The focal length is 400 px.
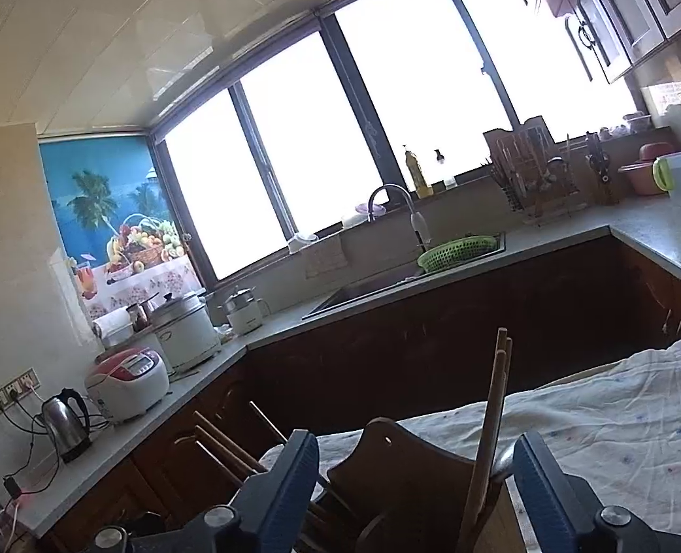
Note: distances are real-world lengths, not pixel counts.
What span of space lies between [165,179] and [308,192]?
3.432ft

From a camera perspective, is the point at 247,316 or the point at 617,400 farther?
the point at 247,316

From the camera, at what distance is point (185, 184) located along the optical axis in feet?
8.132

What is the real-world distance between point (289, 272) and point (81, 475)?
1438mm

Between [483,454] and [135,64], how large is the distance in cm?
225.6

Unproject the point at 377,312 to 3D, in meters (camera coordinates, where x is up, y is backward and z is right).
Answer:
(-0.123, -1.372, 0.126)

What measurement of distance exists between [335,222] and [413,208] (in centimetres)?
56.7

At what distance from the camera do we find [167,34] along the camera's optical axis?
158.3 cm

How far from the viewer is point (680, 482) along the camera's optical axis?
0.733ft

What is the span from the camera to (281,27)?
1.967 metres

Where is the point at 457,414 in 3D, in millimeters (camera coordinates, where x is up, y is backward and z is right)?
(-194, -524, 161)

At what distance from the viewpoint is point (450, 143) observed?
1821 millimetres

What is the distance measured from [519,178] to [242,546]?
156.6 cm

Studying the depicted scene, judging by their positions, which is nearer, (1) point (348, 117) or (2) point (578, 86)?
(2) point (578, 86)

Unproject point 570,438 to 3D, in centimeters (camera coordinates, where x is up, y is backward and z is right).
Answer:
(-17.6, -36.6, 25.1)

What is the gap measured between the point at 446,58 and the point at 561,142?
0.708 m

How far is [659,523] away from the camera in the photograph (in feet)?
0.659

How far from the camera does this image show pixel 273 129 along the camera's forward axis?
2.193 m

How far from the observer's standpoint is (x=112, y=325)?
1682 millimetres

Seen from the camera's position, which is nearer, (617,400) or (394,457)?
(394,457)

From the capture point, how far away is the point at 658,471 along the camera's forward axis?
0.826 ft

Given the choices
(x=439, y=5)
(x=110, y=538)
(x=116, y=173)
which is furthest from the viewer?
(x=116, y=173)

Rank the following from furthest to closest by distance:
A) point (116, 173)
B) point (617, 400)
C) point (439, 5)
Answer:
point (116, 173), point (439, 5), point (617, 400)
